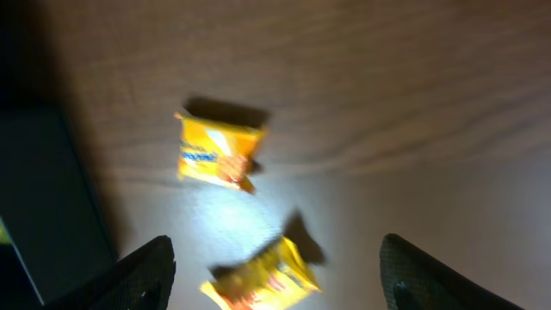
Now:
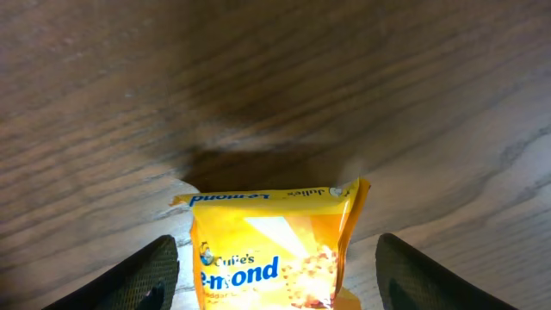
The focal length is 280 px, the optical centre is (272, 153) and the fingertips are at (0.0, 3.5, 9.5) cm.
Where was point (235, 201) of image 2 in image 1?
[204, 122]
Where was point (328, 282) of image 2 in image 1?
[238, 171]
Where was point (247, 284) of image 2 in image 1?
[201, 162]
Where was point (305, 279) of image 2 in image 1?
[228, 167]
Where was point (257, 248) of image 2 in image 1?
[209, 146]
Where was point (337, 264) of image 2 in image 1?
[245, 165]
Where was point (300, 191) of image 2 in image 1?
[236, 126]
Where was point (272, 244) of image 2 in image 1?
[216, 146]
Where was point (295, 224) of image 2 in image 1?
[229, 140]
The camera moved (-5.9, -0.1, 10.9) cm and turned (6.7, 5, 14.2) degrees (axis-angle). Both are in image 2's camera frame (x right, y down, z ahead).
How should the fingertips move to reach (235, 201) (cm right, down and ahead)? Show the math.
In image 1: (204, 122)
Lens distortion: small
With the camera's turn undone = (204, 122) rotated by (-6.7, -5, -14.2) degrees = (176, 175)
Shift in x = 176 - 235 = -59 px
Pixels from centre = 176 - 272 = -96 px
Depth = (focal length * move right - pixels from centre * move ahead) / shift = (280 * (-5.9) - (-96) * 10.9) / (-59) = (-1652 - (-1046.4)) / (-59) = -605.6 / (-59) = 10.3 cm
Right of the camera = (x - centre x) * depth / focal length = (235 - 272) * 10.3 / 280 = -1.4 cm
Down from the camera = (y - centre y) * depth / focal length = (201 - 153) * 10.3 / 280 = 1.8 cm
From the fingertips = (right, down, depth) - fingertips = (-1.4, 1.8, 10.3) - (0.0, 3.5, 9.5) = (-1.4, -1.7, 0.8) cm
Between the fingers? maybe
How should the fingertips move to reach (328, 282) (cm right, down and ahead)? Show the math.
In image 1: (238, 171)
Lens distortion: small
With the camera's turn undone = (238, 171) rotated by (-6.7, -5, -14.2) degrees = (222, 216)
Shift in x = 222 - 328 = -106 px
Pixels from centre = 222 - 272 = -50 px
Depth = (focal length * move right - pixels from centre * move ahead) / shift = (280 * (-5.9) - (-50) * 10.9) / (-106) = (-1652 - (-545)) / (-106) = -1107 / (-106) = 10.4 cm
Right of the camera = (x - centre x) * depth / focal length = (328 - 272) * 10.4 / 280 = 2.1 cm
Down from the camera = (y - centre y) * depth / focal length = (282 - 153) * 10.4 / 280 = 4.8 cm
From the fingertips = (right, down, depth) - fingertips = (2.1, 4.8, 10.4) - (0.0, 3.5, 9.5) = (2.1, 1.3, 0.9) cm
Between the fingers? maybe
